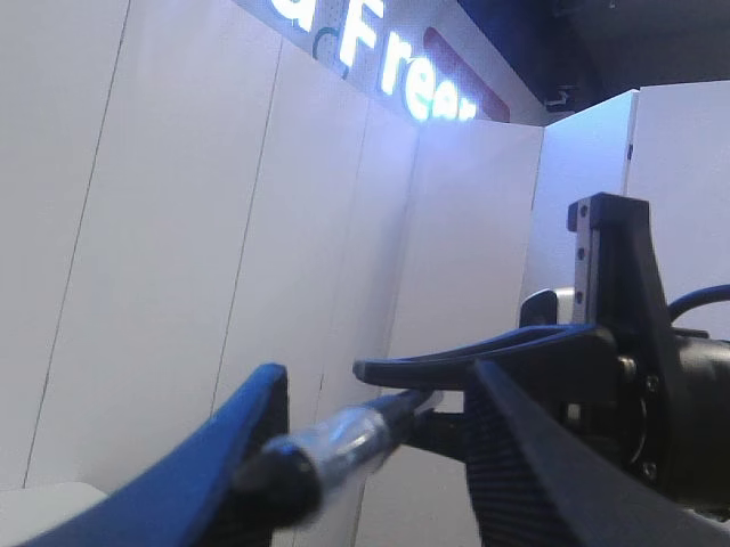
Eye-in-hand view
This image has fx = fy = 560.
* **the spot at pixel (285,283) depth value (meters):** 1.6
* **more remote of the spot at pixel (424,231) and the spot at pixel (43,82):** spot at pixel (424,231)
* **the spot at pixel (526,225) z distance from camera (meters):** 1.9
* **distance camera to the spot at pixel (631,398) (meters):** 0.2
